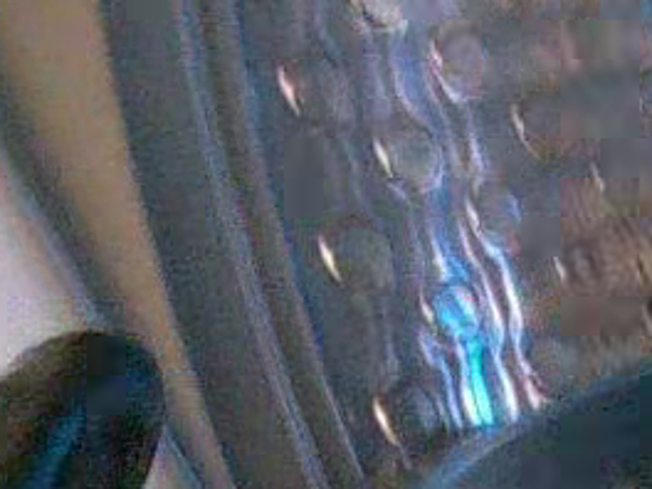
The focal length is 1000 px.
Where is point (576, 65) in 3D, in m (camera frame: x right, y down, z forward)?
(0.105, -0.075, 0.417)

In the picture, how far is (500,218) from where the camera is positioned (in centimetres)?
36.4

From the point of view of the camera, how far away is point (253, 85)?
11.23 inches

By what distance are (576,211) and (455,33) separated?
8.7cm

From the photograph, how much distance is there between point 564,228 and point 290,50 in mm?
142

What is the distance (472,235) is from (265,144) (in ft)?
0.324

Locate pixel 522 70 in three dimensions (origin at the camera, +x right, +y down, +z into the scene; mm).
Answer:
(77, -68, 394)

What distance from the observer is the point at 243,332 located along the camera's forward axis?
9.96 inches

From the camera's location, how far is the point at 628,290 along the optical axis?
39.1 cm

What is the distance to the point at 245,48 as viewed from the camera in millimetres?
286

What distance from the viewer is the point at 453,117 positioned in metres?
0.362

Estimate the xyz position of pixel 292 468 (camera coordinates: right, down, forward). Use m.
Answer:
(-0.008, 0.056, 0.248)

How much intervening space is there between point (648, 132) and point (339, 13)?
0.179 m

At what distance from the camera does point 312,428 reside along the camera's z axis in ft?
0.855

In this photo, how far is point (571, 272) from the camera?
14.82 inches

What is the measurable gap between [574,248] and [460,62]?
8.4 centimetres

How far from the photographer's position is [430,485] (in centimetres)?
27.5
